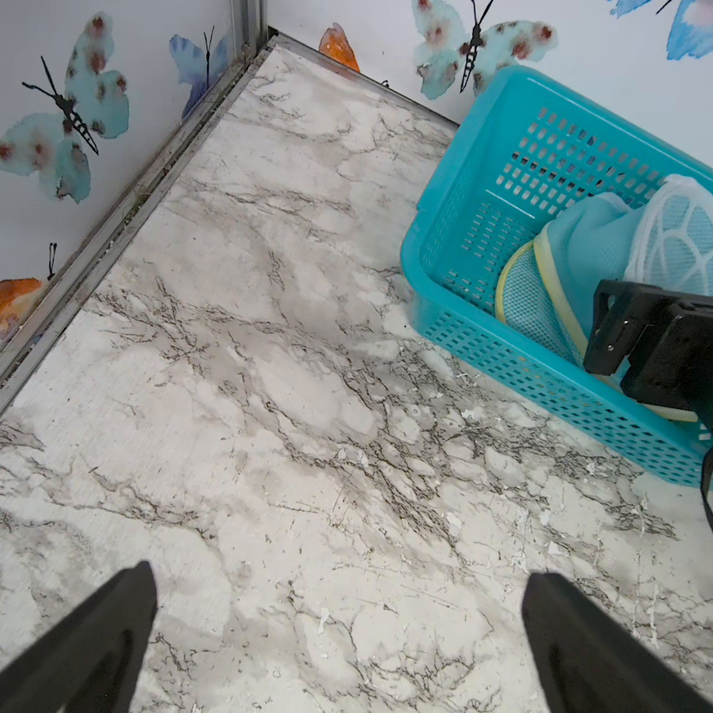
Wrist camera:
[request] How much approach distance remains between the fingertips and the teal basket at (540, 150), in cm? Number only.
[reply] 38.1
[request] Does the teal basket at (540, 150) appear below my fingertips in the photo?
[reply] no
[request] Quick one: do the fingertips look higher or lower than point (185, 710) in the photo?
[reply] higher
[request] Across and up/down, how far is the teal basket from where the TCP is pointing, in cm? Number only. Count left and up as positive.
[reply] [-20.1, 8.6]
